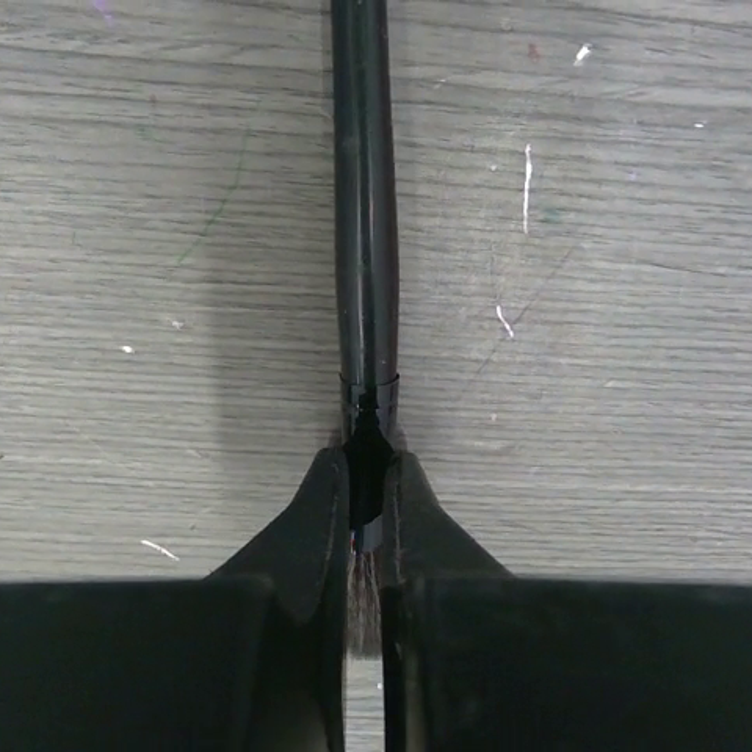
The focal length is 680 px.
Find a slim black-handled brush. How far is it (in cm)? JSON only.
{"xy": [361, 74], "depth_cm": 11.6}
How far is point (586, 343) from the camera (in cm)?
14.4
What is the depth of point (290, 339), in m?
0.139
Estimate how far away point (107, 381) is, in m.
0.141
